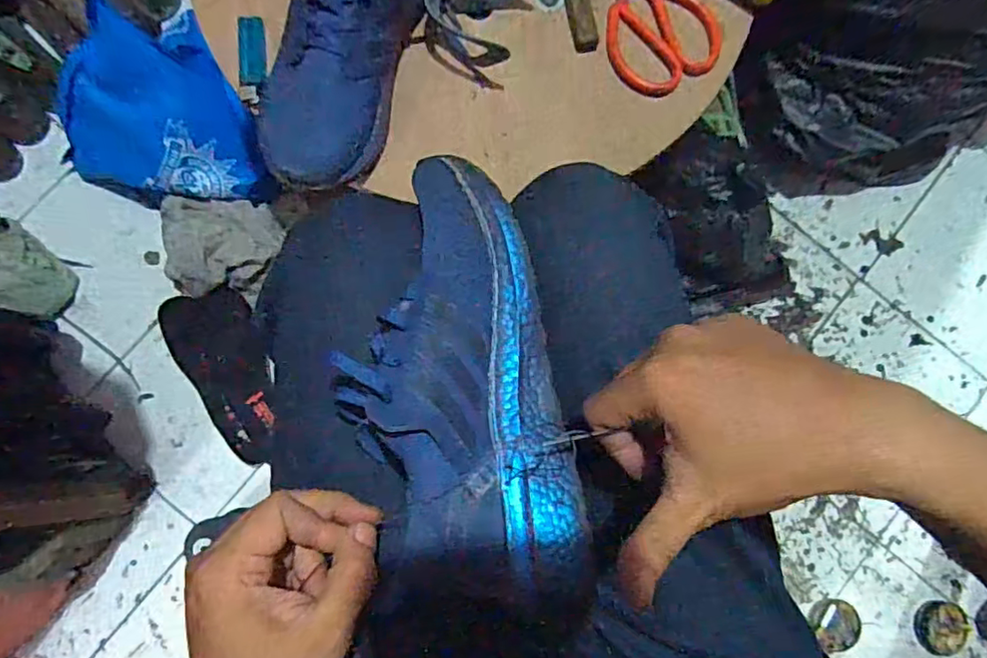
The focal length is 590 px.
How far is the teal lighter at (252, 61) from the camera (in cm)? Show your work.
Edges: (251, 16), (253, 105)
Real size ~ 8.0 cm
Size in pixels = sqrt((253 - 251)**2 + (105 - 16)**2) = 89 px
Distance = focal length * real size / size in pixels = 590 * 8.0 / 89 = 53.0 cm
